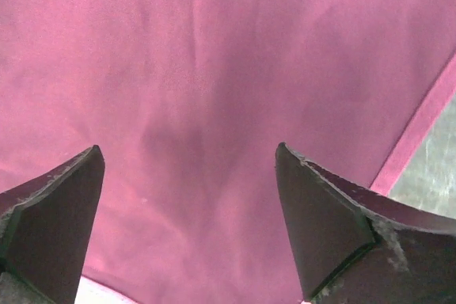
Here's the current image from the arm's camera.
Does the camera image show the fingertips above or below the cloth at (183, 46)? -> below
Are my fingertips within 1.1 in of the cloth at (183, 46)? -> no
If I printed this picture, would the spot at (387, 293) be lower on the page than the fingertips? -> yes
